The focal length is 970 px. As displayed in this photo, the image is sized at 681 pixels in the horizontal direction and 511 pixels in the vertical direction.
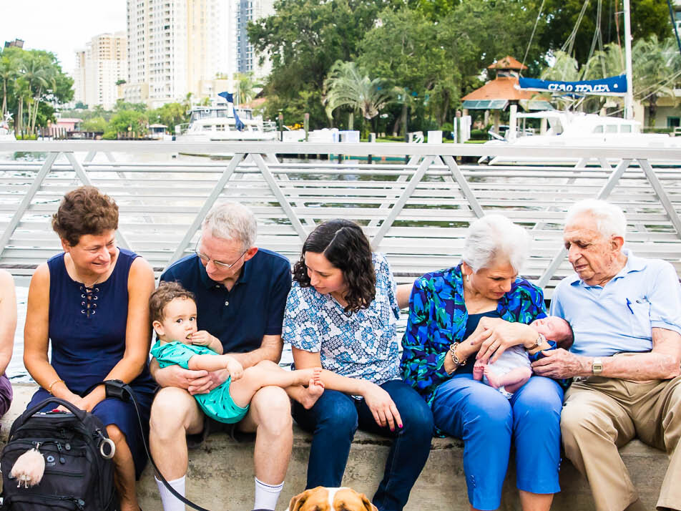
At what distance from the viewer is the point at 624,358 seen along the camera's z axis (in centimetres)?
350

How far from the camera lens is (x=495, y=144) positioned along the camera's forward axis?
23.6 feet

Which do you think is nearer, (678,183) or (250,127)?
(678,183)

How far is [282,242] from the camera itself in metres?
8.25

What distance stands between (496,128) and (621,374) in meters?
38.5

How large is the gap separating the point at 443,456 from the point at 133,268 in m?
1.34

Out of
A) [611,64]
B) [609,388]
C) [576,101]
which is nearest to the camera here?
[609,388]

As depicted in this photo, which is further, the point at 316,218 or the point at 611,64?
the point at 611,64

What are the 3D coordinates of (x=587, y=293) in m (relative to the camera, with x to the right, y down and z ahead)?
(0.93, 0.15, 3.72)

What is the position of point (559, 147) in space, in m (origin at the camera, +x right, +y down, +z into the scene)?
(1.66, -0.82, 7.50)

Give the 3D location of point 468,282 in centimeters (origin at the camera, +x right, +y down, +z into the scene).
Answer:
(48, 10, 364)

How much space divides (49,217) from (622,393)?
6.59 metres

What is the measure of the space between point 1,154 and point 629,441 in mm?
7296

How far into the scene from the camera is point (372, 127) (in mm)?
57155

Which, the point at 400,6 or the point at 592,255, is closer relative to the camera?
the point at 592,255

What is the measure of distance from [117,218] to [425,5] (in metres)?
54.2

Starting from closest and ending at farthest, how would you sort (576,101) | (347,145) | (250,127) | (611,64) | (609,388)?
(609,388) → (347,145) → (576,101) → (611,64) → (250,127)

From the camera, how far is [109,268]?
3550 mm

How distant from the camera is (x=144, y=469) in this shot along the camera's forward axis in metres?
3.58

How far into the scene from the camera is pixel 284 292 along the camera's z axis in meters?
3.70

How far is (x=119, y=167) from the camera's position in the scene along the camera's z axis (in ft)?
26.6

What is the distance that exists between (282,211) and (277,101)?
50.8m

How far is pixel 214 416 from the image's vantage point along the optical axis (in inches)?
135
